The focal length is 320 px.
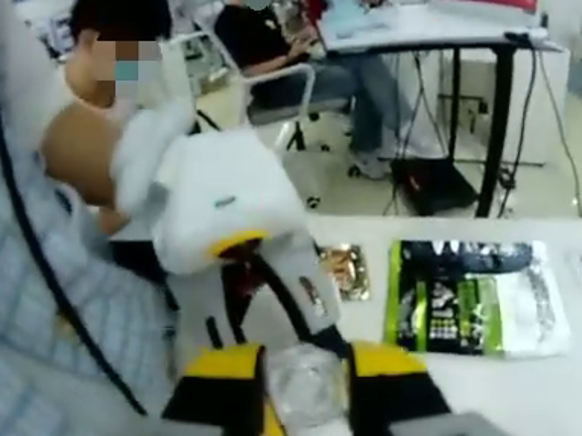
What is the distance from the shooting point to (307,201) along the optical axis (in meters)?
1.573

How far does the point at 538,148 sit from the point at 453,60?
2.880ft

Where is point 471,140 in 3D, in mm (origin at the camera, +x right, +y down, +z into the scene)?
(1129, -479, 1720)

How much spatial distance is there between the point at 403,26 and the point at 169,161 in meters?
0.299

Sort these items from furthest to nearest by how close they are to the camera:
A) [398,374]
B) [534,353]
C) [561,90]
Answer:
1. [561,90]
2. [534,353]
3. [398,374]

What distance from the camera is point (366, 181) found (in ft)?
5.318

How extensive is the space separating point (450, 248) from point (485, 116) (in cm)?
169.6

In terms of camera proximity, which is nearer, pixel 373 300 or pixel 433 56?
pixel 373 300

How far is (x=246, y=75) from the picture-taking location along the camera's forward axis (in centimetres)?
120.7

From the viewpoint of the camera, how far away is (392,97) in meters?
1.221

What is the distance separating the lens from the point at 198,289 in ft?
0.567

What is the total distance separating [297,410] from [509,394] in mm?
166

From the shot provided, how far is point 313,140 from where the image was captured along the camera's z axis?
205.1cm

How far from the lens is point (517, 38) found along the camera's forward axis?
0.222 meters

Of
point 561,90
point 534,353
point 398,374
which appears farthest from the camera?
point 561,90

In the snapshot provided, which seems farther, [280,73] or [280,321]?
[280,73]

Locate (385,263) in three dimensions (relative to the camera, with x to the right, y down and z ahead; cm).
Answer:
(8.4, 4.1, 27.5)

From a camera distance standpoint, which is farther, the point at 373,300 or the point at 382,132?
the point at 382,132

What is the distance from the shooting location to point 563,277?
209 millimetres

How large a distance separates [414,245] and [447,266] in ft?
0.128

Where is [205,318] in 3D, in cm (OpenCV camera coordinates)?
(-4.9, 5.7, 17.0)

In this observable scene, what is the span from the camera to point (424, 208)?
4.396ft

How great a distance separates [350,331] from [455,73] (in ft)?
4.526
